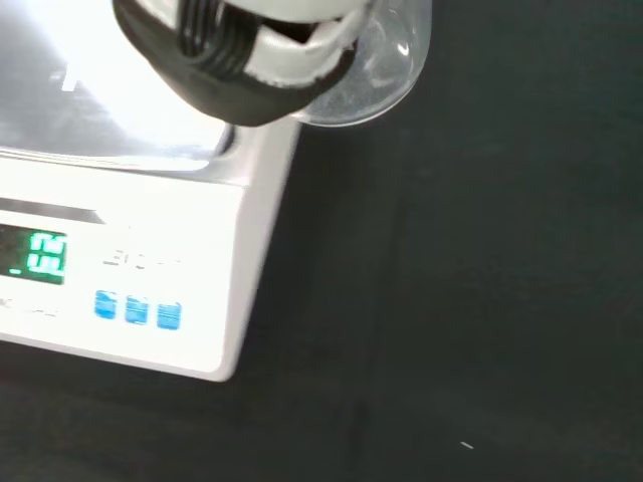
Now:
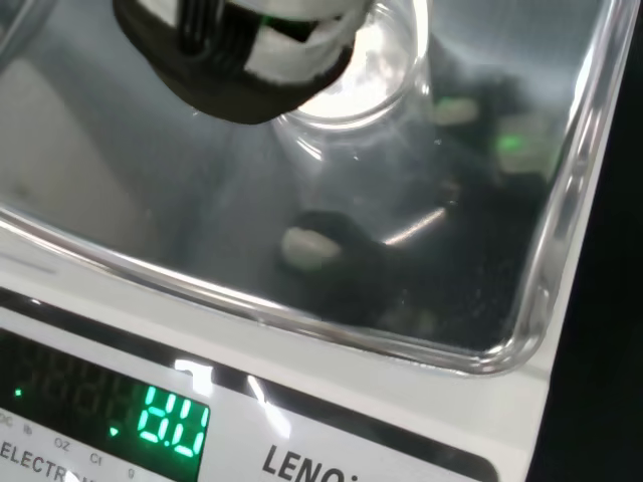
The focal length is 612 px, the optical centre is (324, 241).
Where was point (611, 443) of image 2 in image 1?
[314, 250]
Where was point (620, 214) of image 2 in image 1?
[324, 133]
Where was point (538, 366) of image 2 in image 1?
[238, 181]
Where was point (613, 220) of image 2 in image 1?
[320, 136]
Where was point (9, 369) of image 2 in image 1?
out of view
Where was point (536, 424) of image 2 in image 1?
[235, 206]
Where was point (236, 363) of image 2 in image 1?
[78, 204]
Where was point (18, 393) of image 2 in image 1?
out of view
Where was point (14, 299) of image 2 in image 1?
out of view
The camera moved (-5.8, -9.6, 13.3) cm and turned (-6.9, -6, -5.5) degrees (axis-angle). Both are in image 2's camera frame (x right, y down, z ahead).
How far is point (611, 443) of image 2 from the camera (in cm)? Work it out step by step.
Match in image 1: (314, 250)
Lens distortion: small
With the camera's turn undone = (314, 250) rotated by (6.9, 6, 5.5) degrees = (381, 178)
Parallax in y = 178 − 443 = -265 px
Pixels from centre = 178 − 241 = -63 px
Depth = (focal length × move down − pixels from centre × move ahead) ÷ parallax = (612 × (-9.6) − (-63) × 13.3) ÷ (-265) = (-5875.2 − (-837.9)) ÷ (-265) = -5037.3 ÷ (-265) = 19.0 cm
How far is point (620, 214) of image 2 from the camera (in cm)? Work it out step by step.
Match in image 1: (324, 133)
Lens distortion: small
With the camera's turn undone = (324, 133) rotated by (6.9, 6, 5.5) degrees = (404, 58)
Parallax in x = 404 − 620 = -216 px
Pixels from centre = 404 − 324 = 80 px
Depth = (focal length × move right − pixels from centre × move ahead) ÷ parallax = (612 × (-5.8) − 80 × 13.3) ÷ (-216) = (-3549.6 − 1064) ÷ (-216) = -4613.6 ÷ (-216) = 21.4 cm
